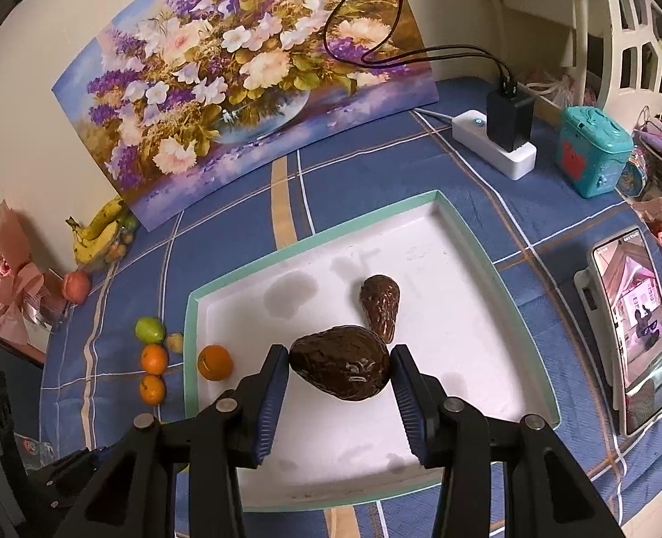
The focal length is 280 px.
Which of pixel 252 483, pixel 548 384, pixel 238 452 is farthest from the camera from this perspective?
pixel 252 483

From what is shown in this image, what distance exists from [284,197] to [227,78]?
21.4 cm

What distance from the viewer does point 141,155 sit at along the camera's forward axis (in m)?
0.378

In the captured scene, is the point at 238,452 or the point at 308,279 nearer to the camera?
the point at 238,452

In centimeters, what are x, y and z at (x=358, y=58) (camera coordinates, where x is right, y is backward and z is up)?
(3.8, -33.1, 31.3)

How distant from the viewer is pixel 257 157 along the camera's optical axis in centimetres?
42.4

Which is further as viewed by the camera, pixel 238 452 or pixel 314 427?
pixel 314 427

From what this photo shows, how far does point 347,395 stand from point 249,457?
0.054m

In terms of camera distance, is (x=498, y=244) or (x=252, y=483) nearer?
(x=252, y=483)

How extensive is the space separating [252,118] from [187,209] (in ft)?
0.669

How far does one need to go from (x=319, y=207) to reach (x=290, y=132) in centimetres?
17.0

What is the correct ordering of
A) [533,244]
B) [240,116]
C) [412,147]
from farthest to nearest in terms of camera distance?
[240,116] → [412,147] → [533,244]

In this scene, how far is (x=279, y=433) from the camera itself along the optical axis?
20.9 centimetres

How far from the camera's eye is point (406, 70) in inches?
13.61

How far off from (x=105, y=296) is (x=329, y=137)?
0.515 meters

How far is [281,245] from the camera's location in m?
0.316

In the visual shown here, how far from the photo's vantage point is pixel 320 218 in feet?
1.033

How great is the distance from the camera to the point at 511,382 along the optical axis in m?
0.169

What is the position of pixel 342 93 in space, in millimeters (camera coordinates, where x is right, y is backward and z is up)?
(16, -368, 267)

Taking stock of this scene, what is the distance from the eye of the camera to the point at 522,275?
0.208m

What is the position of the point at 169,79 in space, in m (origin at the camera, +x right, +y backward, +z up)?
(-0.248, -0.306, 0.292)

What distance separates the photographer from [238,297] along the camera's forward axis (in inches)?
11.87

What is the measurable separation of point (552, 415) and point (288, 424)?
0.209 m
